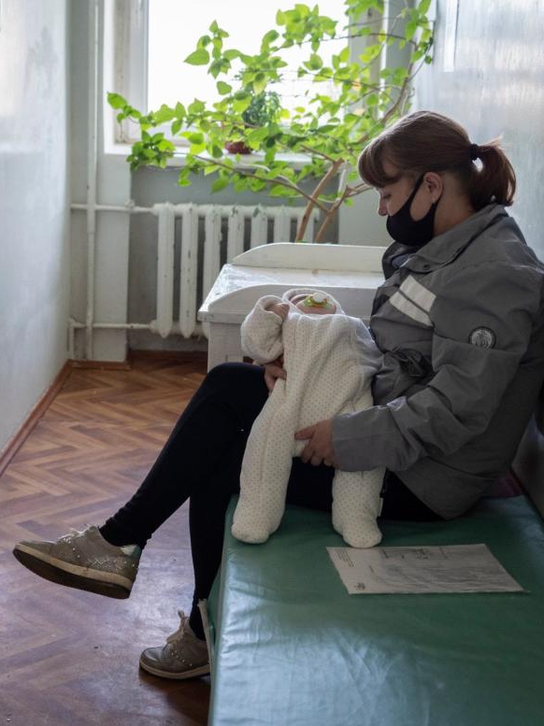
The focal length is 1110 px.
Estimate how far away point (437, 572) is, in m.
1.82
